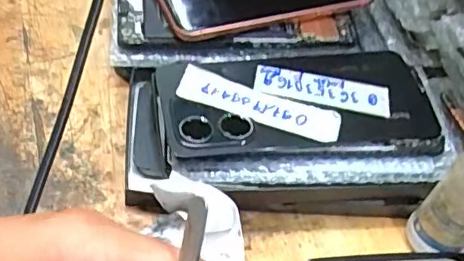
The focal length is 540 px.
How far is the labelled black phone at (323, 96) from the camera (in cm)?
32.1
